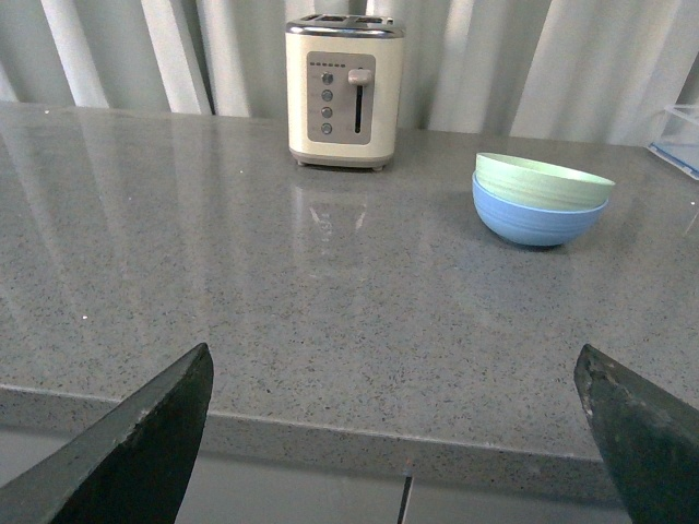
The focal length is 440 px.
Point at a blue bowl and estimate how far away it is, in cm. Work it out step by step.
Pixel: (528, 226)
Opposite edges: (474, 203), (588, 227)
Apparent size = sqrt((588 - 474)**2 + (227 - 203)**2) = 116 px
Physical size ~ 10.8 cm
Depth = focal length * physical size / apparent size = 440 * 10.8 / 116 = 41.0 cm
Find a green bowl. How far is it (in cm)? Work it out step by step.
Pixel: (528, 182)
Opposite edges: (476, 171), (607, 199)
Apparent size = sqrt((607 - 476)**2 + (199 - 171)**2) = 134 px
Physical size ~ 11.9 cm
Depth = focal length * physical size / apparent size = 440 * 11.9 / 134 = 39.1 cm
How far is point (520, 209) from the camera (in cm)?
39.6
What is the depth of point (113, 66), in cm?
83.7
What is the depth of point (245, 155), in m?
0.670
